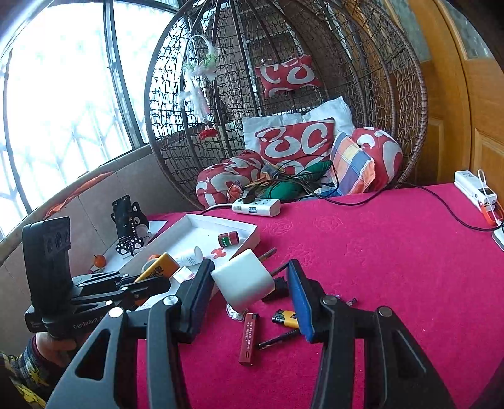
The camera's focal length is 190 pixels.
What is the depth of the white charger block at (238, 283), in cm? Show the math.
Physical span ≈ 2.7 cm
Opposite edges: (222, 294), (264, 266)
Span in the image = √((264 - 222)² + (294 - 266)²) = 50 px
Depth = focal length · physical span / span in the image = 190 · 2.7 / 50 = 10.3 cm
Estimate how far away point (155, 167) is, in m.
0.832
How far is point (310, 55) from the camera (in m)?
0.704
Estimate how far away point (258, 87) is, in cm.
93.1
